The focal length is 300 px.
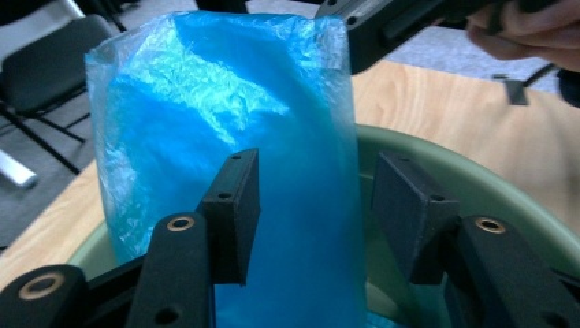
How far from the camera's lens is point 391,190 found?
8.6 cm

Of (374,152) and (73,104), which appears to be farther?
(73,104)

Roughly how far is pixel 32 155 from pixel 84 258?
1.69m

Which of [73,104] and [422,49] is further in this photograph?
[73,104]

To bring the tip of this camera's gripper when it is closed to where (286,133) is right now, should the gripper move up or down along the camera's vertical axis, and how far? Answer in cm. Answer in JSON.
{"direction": "up", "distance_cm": 2.1}

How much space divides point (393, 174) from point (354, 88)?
368 millimetres

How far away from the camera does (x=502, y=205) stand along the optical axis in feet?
0.38

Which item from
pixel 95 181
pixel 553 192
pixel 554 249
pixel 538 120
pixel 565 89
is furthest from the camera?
pixel 95 181

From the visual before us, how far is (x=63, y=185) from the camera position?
4.094 ft

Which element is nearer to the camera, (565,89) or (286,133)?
(286,133)

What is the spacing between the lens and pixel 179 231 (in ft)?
0.22

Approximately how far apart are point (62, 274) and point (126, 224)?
8.5cm

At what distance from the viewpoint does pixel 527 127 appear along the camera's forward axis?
34.9 centimetres

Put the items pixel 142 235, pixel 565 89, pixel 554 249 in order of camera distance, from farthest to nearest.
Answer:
pixel 565 89, pixel 142 235, pixel 554 249

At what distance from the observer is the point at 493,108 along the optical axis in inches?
14.65

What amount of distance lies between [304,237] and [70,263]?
10.3 cm

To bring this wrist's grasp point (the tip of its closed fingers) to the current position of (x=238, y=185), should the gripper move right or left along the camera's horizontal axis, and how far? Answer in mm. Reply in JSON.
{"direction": "left", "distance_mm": 23}

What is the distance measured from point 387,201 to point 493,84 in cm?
40.5

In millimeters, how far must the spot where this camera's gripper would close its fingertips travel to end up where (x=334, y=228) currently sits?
33

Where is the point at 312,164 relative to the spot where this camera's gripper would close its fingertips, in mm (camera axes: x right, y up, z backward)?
(0, 7, -18)

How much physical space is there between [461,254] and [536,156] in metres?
0.36

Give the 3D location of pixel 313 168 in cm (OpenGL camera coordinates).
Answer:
(1.1, -0.2, -13.2)

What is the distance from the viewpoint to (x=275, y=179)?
133 mm

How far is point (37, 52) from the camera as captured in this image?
3.268 ft

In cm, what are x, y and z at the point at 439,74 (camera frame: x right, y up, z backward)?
(21.1, 12.7, -41.7)

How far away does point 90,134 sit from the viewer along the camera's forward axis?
1384 mm

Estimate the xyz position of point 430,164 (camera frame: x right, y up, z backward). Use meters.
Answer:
(0.062, 0.000, -0.130)
